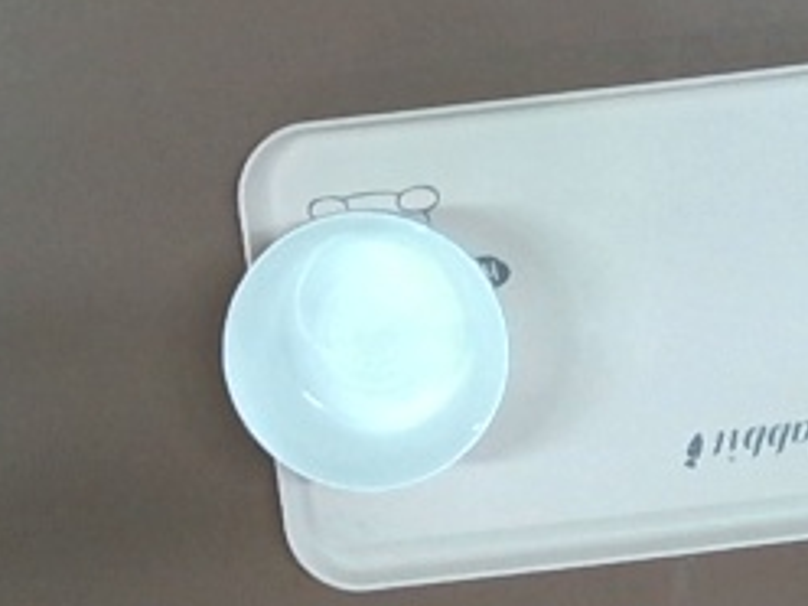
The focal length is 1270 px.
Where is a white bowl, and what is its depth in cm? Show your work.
Location: (363, 340)
Edges: (223, 351), (506, 351)
Apparent size = 506 - 223 = 283 px
True size: about 11.9 cm
Distance from the camera = focal length * true size / apparent size = 1270 * 11.9 / 283 = 53.4 cm
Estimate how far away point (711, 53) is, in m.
0.569
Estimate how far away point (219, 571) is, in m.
0.597
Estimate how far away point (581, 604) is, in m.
0.599
